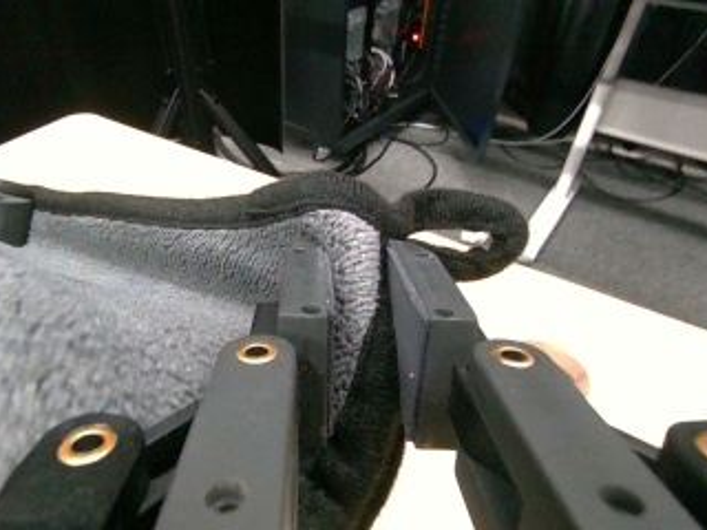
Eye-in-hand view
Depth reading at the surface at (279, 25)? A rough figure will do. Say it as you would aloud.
one hundred thirty centimetres
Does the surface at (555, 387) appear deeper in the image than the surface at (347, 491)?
no
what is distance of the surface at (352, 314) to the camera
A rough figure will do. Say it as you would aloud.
nine centimetres
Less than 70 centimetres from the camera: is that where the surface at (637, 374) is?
yes
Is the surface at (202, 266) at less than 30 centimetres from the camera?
yes
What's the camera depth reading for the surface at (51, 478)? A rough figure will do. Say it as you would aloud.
five centimetres
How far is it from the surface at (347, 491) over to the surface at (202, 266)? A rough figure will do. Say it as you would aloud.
six centimetres
